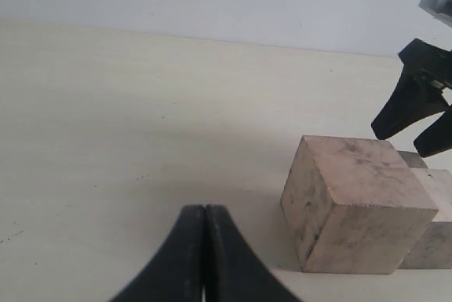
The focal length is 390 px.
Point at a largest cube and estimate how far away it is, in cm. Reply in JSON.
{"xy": [355, 199], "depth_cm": 26.7}
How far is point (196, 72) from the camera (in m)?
0.573
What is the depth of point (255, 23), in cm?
65.3
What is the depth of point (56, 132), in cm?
42.4
